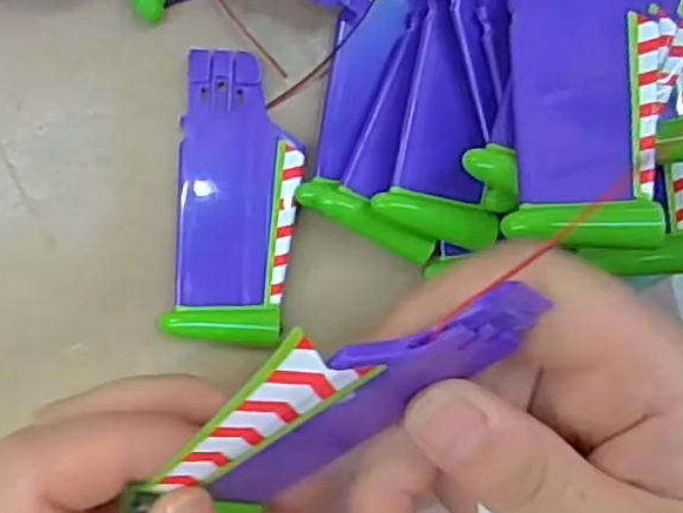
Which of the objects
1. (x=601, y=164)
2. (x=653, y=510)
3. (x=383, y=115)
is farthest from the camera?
(x=383, y=115)

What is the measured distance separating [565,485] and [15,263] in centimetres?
17.5

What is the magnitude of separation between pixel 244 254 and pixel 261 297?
0.048ft

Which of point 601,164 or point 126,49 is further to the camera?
point 126,49

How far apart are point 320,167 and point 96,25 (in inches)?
3.26

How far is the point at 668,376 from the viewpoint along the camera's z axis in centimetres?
16.0

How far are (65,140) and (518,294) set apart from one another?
6.32 inches

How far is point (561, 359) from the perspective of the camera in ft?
0.540

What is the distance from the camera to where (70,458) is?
14.9 cm

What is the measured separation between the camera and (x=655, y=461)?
16.4 centimetres

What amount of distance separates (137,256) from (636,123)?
0.493 feet

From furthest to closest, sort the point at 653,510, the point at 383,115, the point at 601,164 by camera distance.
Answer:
the point at 383,115
the point at 601,164
the point at 653,510

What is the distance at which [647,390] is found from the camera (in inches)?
6.35

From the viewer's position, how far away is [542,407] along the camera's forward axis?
0.580 feet

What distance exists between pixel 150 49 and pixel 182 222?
5.5 cm

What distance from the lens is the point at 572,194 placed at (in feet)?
0.679

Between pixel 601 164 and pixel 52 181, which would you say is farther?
pixel 52 181

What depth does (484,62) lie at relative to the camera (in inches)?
9.03

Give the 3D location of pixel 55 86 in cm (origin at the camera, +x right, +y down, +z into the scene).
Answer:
(-8.9, -5.3, 24.4)

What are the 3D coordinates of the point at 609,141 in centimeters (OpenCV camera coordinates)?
(6.9, -3.0, 21.0)

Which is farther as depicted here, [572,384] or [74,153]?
[74,153]

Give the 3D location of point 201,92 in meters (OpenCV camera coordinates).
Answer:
(-0.044, -0.051, 0.246)

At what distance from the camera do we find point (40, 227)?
247 millimetres
